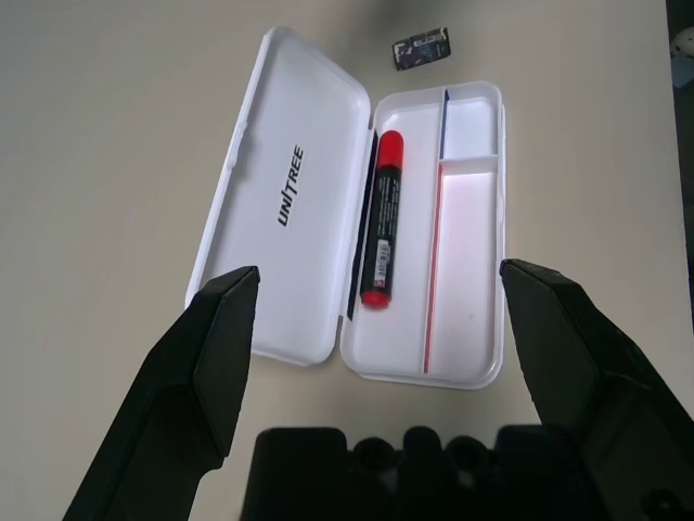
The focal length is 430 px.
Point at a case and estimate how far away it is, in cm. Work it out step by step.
Location: (287, 216)
Endpoints: (221, 177), (503, 253)
Size in pixels = √((503 - 221)² + (253 - 177)²) = 292 px
True size ≈ 16.0 cm
Distance from the camera = focal length × true size / size in pixels = 430 × 16.0 / 292 = 23.6 cm
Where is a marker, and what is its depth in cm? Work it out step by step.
Location: (376, 277)
Endpoints: (369, 219), (396, 221)
Size in pixels = √((396 - 369)² + (221 - 219)²) = 27 px
True size ≈ 1.7 cm
Distance from the camera = focal length × true size / size in pixels = 430 × 1.7 / 27 = 27.1 cm
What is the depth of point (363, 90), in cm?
29.9
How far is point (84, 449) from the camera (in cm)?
28.1
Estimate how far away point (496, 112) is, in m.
0.28
